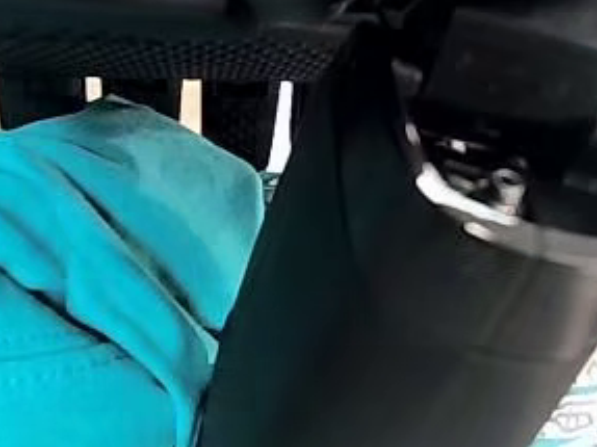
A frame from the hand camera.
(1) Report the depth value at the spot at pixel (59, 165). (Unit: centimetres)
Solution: 10.1
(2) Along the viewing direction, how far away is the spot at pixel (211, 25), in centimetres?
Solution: 6.5
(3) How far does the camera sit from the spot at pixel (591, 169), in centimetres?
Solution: 7.3
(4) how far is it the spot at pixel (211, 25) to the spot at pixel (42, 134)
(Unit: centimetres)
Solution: 5.2
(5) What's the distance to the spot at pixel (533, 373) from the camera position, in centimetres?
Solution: 6.9
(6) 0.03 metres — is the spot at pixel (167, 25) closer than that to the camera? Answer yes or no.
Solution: no
